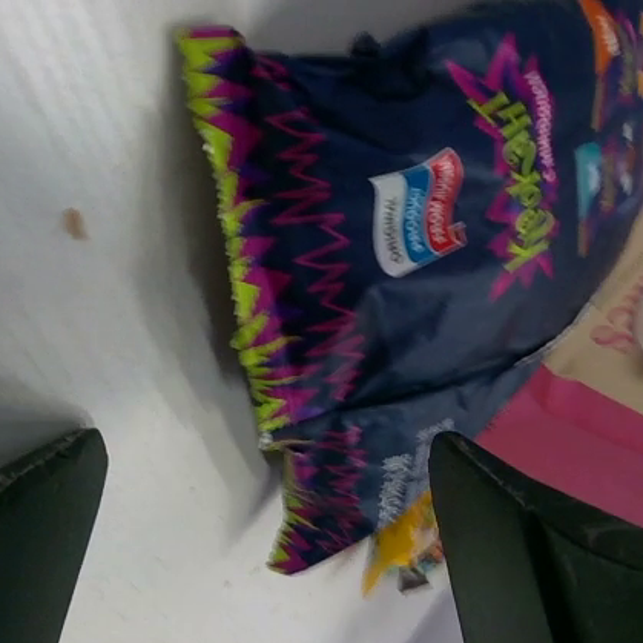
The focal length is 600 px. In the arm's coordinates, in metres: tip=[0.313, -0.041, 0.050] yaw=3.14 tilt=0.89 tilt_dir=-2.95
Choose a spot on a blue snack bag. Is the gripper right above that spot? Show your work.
Blue snack bag: pixel (433, 191)
Where the gripper would land: (172, 384)
Offset right in the image ~ 0.044 m
Offset up in the image ~ 0.054 m
Image right, in the arm's axes = (cos(yaw), sin(yaw)) = (cos(3.14), sin(3.14)) = (-1.000, 0.002)
Image up, in the arm's axes = (-sin(yaw), cos(yaw)) = (-0.002, -1.000)
Move = offset right * image right + offset up * image up = 0.044 * (-1.000, 0.002) + 0.054 * (-0.002, -1.000) = (-0.044, -0.054) m
Goal = tip + move = (0.313, -0.041) + (-0.044, -0.054) = (0.269, -0.095) m
Distance to move = sqrt((-0.044)**2 + (-0.054)**2) = 0.070 m
Lined up (within 0.02 m)? 0.070 >= 0.02, so no
